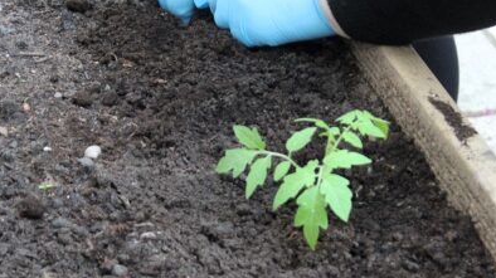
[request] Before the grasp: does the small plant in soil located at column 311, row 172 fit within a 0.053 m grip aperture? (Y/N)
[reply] N.
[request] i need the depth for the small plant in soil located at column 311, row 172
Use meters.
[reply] 1.40
